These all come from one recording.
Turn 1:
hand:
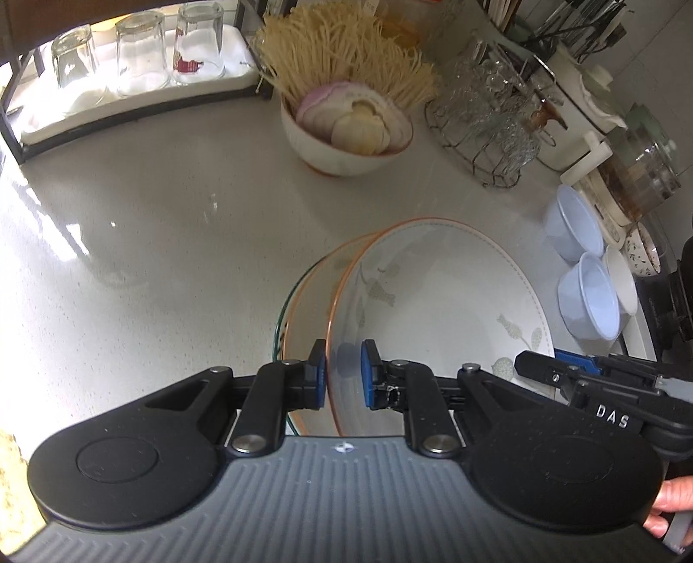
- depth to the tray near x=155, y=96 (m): 0.244
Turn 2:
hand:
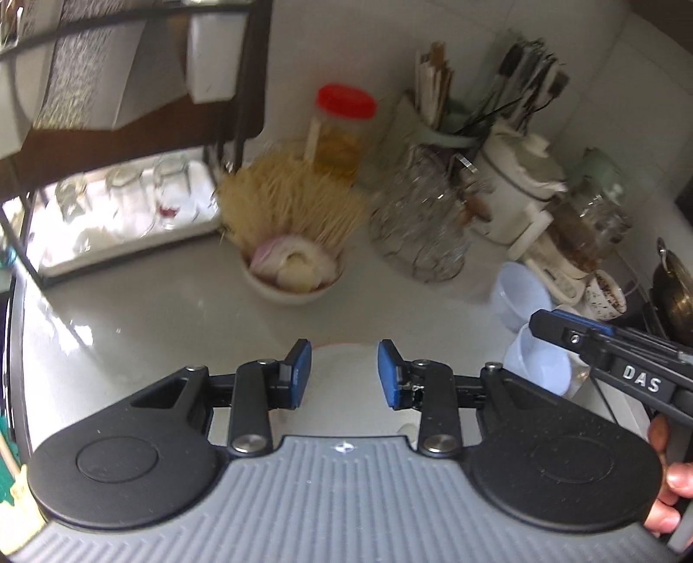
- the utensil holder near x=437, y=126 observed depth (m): 0.509
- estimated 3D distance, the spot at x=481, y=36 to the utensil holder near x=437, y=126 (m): 0.255
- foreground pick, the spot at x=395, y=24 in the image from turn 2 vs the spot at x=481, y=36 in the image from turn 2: spot at x=395, y=24 in the image from turn 2
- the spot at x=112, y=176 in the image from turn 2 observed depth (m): 0.315
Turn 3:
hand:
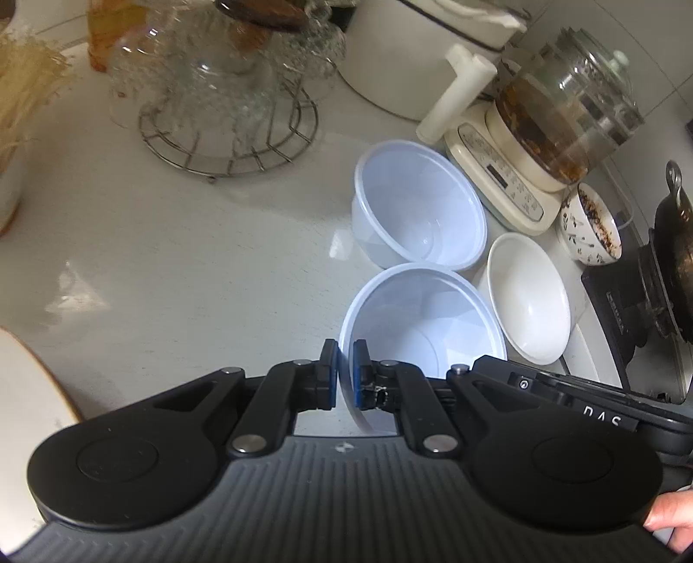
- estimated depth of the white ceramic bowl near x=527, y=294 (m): 0.295
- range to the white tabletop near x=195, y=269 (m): 0.205
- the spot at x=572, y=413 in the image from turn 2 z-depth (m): 0.061
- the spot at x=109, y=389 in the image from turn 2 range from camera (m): 0.252
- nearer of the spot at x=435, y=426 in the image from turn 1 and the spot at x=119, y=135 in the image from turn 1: spot at x=435, y=426 in the image from turn 1
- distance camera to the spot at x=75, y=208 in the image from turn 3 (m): 0.182
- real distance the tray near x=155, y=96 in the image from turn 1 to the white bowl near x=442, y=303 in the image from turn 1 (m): 0.318
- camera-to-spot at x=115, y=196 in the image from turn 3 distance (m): 0.198
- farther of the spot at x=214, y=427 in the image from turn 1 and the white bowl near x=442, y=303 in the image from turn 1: white bowl near x=442, y=303 in the image from turn 1
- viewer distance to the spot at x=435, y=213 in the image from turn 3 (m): 0.286
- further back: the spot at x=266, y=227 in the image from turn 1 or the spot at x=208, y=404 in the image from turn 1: spot at x=266, y=227 in the image from turn 1
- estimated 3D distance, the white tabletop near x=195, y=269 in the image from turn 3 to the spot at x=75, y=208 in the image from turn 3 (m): 0.118
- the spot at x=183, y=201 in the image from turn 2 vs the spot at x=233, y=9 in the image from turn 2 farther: spot at x=183, y=201 in the image from turn 2
